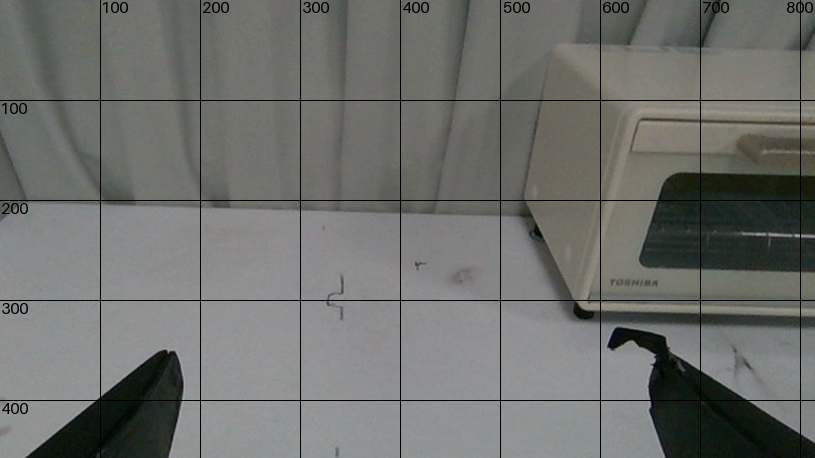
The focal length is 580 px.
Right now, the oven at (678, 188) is 16 inches from the gripper tips.
